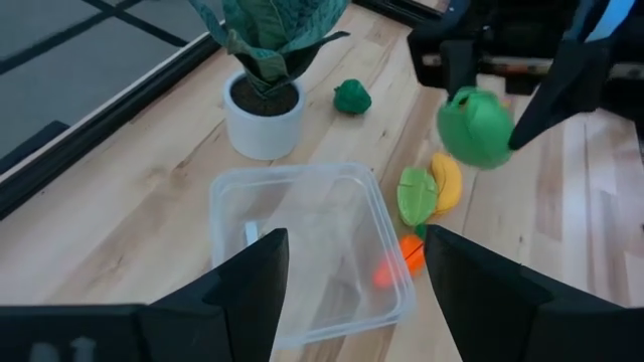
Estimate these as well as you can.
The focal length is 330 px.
the spot at (228, 111) distance from viewpoint: 15 inches
line length the spot at (470, 86) to the spot at (471, 242): 8 inches
depth at the spot at (550, 119): 9 inches
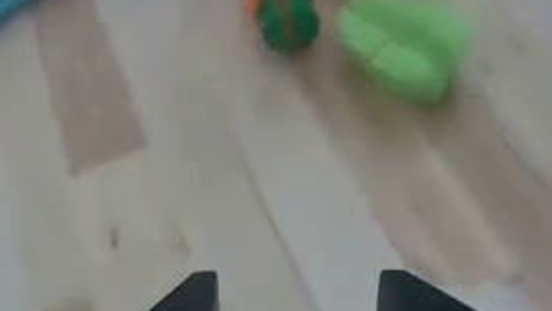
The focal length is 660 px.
the spot at (336, 226) distance from viewpoint: 13 inches
line length the spot at (407, 289) to the spot at (414, 160): 10 inches
depth at the spot at (205, 160): 14 inches
